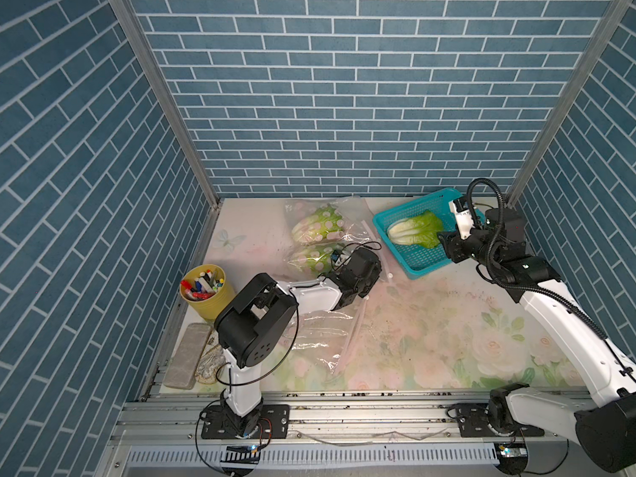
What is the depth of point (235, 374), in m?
0.55
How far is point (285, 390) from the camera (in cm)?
80.4
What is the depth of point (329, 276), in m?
0.72
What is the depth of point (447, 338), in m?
0.89
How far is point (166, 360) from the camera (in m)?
0.87
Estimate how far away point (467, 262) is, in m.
1.05
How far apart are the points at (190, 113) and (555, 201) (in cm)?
120.6
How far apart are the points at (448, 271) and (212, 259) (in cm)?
79.8
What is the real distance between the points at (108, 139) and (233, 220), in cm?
50.6
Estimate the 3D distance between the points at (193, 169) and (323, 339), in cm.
75.9
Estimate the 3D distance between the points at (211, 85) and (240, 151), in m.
0.24
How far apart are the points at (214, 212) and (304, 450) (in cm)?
90.1
